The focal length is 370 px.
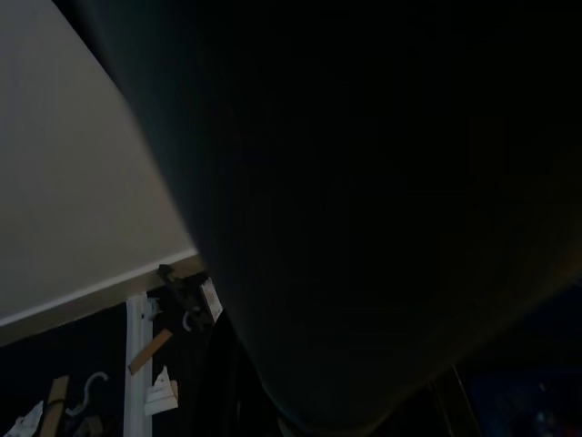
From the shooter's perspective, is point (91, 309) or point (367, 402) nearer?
point (367, 402)

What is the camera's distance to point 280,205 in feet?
0.151

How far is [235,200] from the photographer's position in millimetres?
47

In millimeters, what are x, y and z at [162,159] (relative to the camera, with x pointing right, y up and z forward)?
(-17, 8, 48)

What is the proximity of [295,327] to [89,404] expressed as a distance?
0.962 m

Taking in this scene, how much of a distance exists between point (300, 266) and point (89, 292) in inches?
38.63

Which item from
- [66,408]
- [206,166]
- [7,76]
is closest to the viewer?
[206,166]

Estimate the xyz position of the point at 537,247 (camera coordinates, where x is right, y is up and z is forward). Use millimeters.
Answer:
(31, -4, 47)

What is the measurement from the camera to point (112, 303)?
92.6 cm

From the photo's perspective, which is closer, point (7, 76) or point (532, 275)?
point (532, 275)

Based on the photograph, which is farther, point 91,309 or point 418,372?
point 91,309

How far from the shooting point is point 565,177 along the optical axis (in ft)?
0.138

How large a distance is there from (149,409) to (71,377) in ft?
0.780

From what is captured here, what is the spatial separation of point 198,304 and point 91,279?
0.263 metres

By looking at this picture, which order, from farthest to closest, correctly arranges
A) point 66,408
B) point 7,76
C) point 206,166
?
point 66,408
point 7,76
point 206,166

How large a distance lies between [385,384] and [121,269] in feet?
2.962

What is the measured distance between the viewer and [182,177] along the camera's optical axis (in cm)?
4.8

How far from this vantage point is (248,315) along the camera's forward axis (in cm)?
6.0

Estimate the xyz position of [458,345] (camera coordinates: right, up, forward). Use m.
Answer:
(0.027, -0.021, 0.060)

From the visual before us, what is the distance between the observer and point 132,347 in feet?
2.797

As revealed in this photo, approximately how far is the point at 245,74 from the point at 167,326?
0.912 metres

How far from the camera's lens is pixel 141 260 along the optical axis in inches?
33.52

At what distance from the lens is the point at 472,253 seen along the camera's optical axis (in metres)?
0.047
